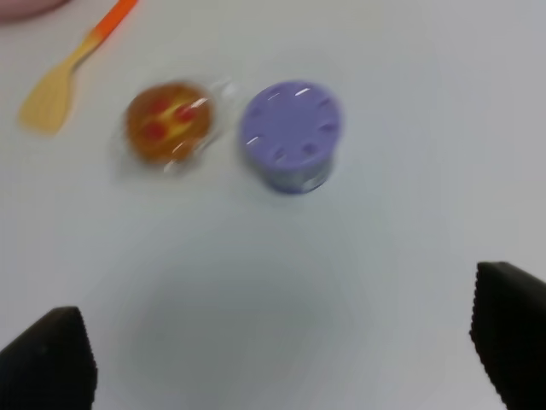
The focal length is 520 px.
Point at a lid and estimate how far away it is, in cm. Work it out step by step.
Location: (291, 125)
Opposite edges: (241, 125), (340, 125)
Size in the image = 340 − 241 = 99 px
Actual size ≈ 7.3 cm
Distance from the camera = focal length × actual size ÷ size in the image = 520 × 7.3 ÷ 99 = 38.3 cm
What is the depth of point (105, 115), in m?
0.470
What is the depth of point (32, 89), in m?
0.493
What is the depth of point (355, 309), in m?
0.367
